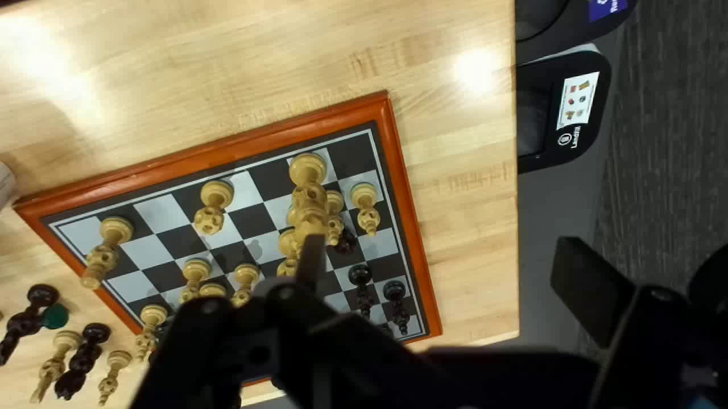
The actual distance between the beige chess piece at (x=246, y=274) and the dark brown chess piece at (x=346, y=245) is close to 11.5 centimeters.
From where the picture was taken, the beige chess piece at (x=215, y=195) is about 40.2 centimeters away.
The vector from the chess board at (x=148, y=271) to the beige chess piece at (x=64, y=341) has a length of 17.4 centimeters.
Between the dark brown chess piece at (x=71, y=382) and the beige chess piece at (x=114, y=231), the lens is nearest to the beige chess piece.
